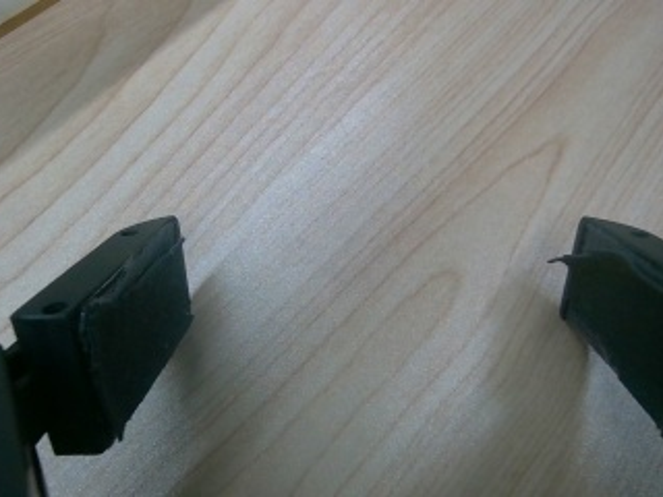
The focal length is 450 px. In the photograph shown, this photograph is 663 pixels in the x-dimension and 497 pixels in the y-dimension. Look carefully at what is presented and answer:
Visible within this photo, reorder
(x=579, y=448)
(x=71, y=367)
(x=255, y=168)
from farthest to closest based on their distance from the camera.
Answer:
(x=255, y=168)
(x=579, y=448)
(x=71, y=367)

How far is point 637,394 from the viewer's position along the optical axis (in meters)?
0.069

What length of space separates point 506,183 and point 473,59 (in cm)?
4.3

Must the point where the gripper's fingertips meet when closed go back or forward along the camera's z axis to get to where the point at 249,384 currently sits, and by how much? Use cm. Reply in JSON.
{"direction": "back", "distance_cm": 1.9}

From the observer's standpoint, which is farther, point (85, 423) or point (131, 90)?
point (131, 90)

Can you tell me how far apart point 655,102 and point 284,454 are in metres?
0.133

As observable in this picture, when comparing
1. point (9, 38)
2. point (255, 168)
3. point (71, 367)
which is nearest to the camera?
point (71, 367)

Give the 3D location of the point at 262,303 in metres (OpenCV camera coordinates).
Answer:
(-0.015, 0.012, 0.101)

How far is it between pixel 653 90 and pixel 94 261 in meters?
0.147

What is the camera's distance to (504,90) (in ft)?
0.410

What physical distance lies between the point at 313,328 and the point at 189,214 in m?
0.042

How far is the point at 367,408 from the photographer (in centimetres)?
9.2

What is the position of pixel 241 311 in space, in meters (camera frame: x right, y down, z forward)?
(-0.020, 0.014, 0.100)

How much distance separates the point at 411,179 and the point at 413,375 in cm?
4.9

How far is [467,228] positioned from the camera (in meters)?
0.108

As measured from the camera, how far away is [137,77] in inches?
5.07

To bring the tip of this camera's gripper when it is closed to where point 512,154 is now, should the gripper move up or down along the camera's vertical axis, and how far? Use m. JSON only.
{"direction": "up", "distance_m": 0.032}

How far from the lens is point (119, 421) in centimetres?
6.6

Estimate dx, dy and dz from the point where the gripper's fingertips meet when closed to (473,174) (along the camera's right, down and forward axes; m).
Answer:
(0.024, -0.026, 0.000)

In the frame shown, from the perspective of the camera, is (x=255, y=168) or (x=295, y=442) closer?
(x=295, y=442)

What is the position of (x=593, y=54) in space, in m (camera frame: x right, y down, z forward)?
(0.078, -0.057, 0.130)

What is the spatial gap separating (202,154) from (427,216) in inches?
2.37

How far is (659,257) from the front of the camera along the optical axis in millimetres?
66

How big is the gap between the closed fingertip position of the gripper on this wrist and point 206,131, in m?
0.060

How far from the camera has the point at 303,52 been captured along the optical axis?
13.2 centimetres

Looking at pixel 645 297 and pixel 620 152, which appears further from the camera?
pixel 620 152

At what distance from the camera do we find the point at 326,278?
0.103 meters
